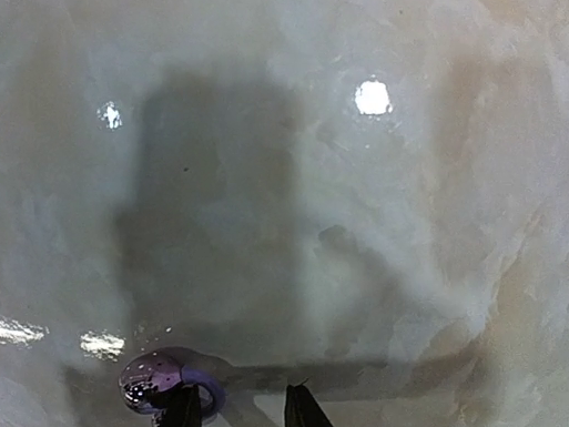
The left-right offset of the dark purplish earbud seen at (156, 376) with respect to the end effector is 1 inch left.
By my estimate, the dark purplish earbud seen at (156, 376) is 4 inches from the camera.
